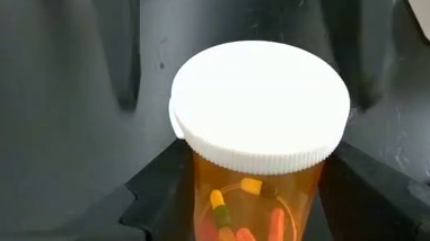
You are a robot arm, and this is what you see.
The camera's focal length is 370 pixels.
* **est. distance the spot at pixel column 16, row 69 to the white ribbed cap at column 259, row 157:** 29 cm
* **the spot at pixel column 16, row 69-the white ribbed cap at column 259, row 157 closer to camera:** the white ribbed cap at column 259, row 157
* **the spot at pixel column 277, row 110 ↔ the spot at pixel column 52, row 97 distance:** 25 cm
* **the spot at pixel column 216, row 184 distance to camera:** 9 cm
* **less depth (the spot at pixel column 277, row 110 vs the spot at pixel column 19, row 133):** the spot at pixel column 277, row 110
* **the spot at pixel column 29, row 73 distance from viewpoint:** 30 cm
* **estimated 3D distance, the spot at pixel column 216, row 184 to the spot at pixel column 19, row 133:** 23 cm
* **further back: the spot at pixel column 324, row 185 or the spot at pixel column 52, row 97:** the spot at pixel column 52, row 97
